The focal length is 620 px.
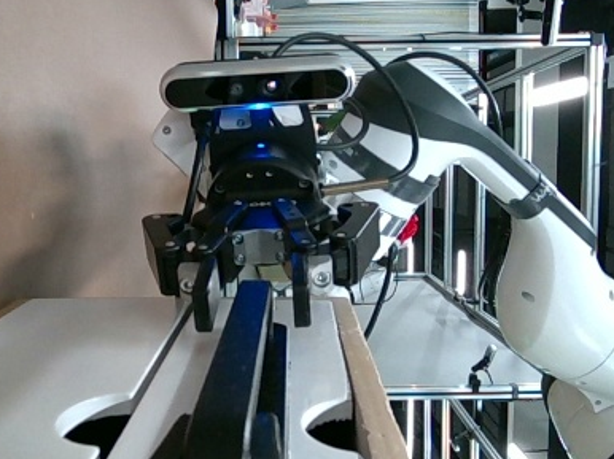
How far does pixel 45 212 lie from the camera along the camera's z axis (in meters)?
0.43

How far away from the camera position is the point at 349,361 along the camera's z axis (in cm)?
26.6

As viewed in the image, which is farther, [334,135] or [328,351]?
[334,135]

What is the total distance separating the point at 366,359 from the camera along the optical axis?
268 mm

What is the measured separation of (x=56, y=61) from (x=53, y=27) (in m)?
0.03

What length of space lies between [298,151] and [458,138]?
195 millimetres

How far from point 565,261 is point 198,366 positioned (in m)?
0.38

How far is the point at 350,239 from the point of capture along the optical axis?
1.199ft

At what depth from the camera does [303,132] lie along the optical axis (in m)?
0.35

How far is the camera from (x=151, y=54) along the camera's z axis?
77.2cm

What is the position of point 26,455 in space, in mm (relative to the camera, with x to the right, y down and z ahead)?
(-90, 73, 193)

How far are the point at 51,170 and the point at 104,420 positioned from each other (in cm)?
26.4

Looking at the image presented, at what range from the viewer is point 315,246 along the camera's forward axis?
1.110 ft

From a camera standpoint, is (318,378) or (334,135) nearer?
(318,378)

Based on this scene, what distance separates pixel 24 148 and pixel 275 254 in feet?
0.61

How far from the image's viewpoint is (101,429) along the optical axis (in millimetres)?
230

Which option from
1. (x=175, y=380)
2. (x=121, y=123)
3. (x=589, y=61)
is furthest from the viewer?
(x=589, y=61)

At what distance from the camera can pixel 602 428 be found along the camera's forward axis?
23.12 inches

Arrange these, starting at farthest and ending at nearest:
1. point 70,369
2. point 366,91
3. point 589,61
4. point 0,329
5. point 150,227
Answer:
1. point 589,61
2. point 366,91
3. point 150,227
4. point 0,329
5. point 70,369

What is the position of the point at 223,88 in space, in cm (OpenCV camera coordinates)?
(-4.6, -7.7, 33.2)

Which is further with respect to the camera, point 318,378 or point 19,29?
point 19,29

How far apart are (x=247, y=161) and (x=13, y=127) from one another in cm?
16.4

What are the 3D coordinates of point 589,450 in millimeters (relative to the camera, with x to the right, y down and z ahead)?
(259, 203, 589)
